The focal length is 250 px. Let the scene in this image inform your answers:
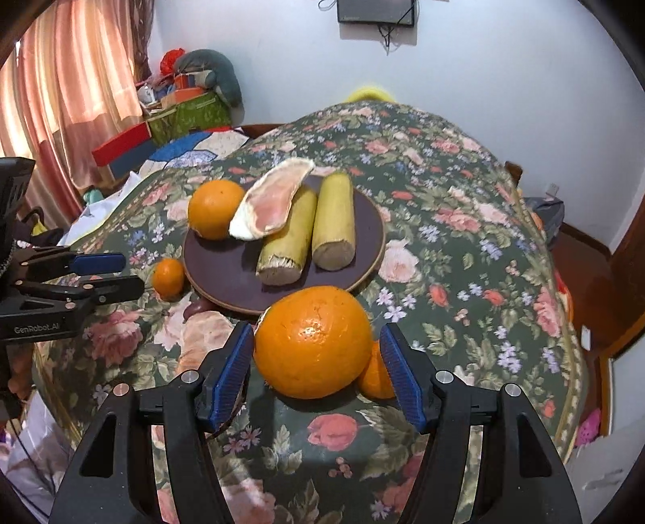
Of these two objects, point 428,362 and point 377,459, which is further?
point 377,459

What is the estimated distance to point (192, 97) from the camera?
1.157m

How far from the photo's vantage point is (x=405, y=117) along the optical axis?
0.483 metres

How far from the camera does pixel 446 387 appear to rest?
66 millimetres

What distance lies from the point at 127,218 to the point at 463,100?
4.900 feet

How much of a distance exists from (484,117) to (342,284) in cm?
144.2

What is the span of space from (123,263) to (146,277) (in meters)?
0.029

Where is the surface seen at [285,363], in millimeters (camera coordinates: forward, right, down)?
(108, -13, 44)

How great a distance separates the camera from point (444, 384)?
0.220 feet

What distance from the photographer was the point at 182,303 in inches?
7.49

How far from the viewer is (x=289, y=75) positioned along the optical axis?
3.873 ft

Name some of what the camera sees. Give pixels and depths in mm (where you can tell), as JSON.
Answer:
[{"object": "small tangerine", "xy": [168, 277], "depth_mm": 183}, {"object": "dark round plate", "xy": [226, 270], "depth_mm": 215}, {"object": "large orange", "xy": [313, 341], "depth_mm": 107}, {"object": "pink curtain", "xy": [68, 93]}]

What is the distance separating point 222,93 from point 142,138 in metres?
0.732

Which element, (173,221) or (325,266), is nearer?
(325,266)

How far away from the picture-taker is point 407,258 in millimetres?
212

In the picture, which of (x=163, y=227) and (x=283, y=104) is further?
(x=283, y=104)

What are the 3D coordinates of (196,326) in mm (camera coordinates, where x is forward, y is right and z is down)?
(152, -80, 40)

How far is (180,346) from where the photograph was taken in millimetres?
158
